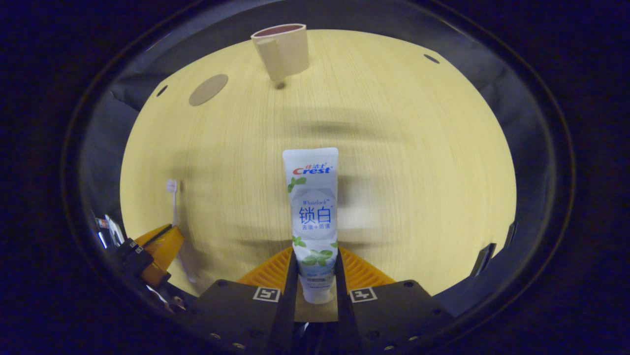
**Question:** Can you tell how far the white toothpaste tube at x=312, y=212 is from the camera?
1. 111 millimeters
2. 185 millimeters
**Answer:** 1

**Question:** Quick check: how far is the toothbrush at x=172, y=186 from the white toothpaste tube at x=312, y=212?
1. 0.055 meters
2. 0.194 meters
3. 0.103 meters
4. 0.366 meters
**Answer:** 2

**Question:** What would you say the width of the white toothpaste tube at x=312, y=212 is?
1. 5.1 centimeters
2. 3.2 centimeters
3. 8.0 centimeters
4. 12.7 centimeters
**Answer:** 2

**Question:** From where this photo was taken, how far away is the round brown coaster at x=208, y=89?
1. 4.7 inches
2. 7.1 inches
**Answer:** 2

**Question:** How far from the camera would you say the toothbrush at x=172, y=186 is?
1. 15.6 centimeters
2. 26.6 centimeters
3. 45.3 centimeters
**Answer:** 1

